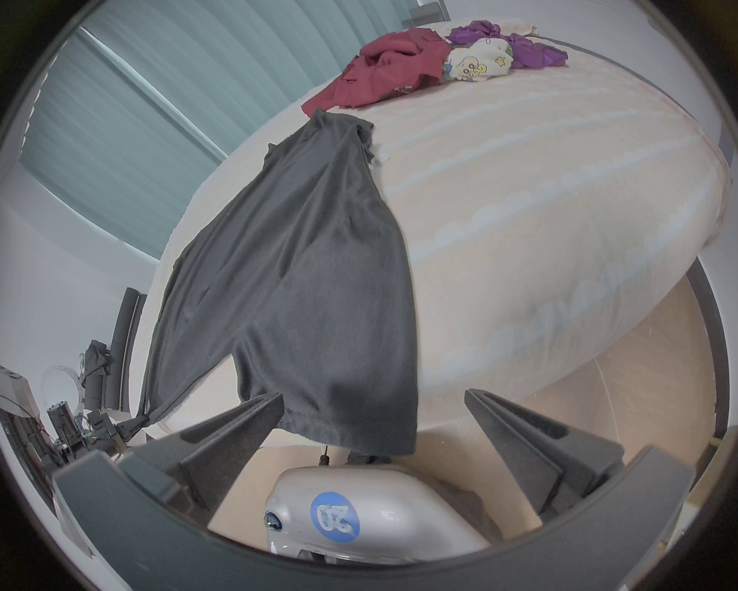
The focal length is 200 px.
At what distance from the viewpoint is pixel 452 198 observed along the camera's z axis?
137 mm

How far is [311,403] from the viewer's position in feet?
0.384

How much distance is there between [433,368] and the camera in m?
0.103

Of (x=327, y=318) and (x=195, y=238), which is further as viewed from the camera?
(x=195, y=238)

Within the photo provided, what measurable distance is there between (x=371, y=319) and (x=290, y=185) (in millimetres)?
242

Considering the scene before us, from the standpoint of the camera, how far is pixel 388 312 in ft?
0.381

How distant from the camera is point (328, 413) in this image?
0.111 meters

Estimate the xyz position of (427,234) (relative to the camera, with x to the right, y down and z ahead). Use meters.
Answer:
(0.042, -0.043, 0.135)

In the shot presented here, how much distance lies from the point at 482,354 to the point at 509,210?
10.0cm

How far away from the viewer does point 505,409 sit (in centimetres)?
6.3

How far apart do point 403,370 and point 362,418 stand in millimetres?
37

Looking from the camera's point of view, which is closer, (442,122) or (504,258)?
(504,258)

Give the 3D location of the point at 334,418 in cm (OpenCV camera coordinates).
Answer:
(-2.0, 7.4, 10.9)

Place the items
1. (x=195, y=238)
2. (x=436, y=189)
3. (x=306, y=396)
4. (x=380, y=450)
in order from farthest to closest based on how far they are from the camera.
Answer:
(x=195, y=238) > (x=436, y=189) > (x=306, y=396) > (x=380, y=450)

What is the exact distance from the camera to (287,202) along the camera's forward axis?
0.228 meters

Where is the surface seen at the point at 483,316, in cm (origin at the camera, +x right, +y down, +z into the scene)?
(6.5, 1.1, 10.2)

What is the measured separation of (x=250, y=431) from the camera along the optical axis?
0.197 ft

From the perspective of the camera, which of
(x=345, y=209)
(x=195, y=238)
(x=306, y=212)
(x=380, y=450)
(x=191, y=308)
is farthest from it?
(x=195, y=238)

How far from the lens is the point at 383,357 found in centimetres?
10.8

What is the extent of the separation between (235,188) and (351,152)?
1.354 feet

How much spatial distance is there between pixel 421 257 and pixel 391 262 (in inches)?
0.83

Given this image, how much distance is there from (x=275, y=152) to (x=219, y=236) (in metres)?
0.196

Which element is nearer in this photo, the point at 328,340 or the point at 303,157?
the point at 328,340
